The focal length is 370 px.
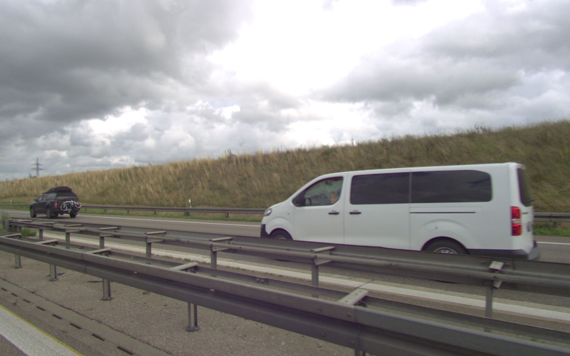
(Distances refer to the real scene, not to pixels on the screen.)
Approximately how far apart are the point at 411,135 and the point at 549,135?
902 centimetres

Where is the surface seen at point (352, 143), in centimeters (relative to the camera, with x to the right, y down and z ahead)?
(602, -301, 3419)

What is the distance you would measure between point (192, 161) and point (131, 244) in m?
35.6

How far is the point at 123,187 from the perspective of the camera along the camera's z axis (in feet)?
156

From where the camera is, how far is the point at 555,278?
332 centimetres

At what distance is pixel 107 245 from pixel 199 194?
81.5ft

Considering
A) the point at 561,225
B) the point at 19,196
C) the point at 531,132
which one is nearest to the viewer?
the point at 561,225

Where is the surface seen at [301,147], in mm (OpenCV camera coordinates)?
(1524, -2749, 35110)

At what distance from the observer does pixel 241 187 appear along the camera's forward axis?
33324mm

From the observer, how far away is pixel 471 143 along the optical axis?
2618 centimetres

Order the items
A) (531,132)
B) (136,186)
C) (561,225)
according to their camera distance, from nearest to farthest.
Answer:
1. (561,225)
2. (531,132)
3. (136,186)

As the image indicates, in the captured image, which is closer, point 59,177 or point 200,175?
point 200,175

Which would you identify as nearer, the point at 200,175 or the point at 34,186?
the point at 200,175

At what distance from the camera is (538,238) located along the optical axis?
5.28 metres

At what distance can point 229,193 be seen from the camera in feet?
109

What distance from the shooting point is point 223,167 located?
3931cm

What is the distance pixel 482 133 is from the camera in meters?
26.5

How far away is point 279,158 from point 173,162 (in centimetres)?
1779

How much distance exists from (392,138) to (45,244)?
84.8 feet

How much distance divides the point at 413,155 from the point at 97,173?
52.5 meters

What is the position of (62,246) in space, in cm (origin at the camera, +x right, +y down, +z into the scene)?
(-681, 203, 1068)

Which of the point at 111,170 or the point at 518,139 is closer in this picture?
the point at 518,139

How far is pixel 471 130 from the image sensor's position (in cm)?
2727
